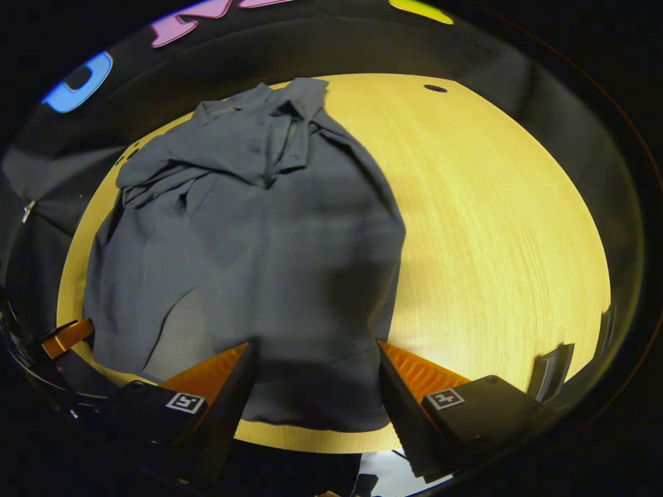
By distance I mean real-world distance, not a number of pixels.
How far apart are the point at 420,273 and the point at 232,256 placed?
16.6cm

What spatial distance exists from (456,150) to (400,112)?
121mm

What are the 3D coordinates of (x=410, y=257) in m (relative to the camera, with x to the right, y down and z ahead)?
(0.066, 0.008, 0.177)

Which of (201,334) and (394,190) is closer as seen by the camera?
(201,334)

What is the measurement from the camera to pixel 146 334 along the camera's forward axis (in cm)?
15.6

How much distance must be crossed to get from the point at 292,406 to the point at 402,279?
0.142 meters

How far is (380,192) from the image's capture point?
8.02 inches

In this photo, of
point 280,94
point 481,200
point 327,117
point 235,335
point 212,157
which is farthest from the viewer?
point 280,94

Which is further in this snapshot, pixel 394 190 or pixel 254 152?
pixel 254 152

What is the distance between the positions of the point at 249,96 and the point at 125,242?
0.432m

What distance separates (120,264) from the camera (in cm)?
19.5

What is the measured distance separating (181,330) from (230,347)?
0.196 feet

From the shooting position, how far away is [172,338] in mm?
158

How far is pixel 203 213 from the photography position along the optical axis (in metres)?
0.213

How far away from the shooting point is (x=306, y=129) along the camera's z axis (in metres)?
0.239

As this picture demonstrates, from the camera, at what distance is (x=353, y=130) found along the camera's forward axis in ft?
0.853

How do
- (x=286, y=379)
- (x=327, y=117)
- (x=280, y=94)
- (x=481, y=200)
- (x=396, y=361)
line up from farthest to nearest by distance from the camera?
(x=280, y=94), (x=327, y=117), (x=481, y=200), (x=286, y=379), (x=396, y=361)

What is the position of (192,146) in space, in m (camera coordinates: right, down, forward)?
(-0.191, -0.168, 0.236)

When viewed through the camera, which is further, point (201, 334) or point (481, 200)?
point (481, 200)

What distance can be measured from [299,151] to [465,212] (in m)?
0.197

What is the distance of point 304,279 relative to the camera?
0.173 meters

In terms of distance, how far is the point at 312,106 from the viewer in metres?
0.262

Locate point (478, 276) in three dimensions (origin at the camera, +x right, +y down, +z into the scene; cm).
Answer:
(13.0, 2.6, 16.1)
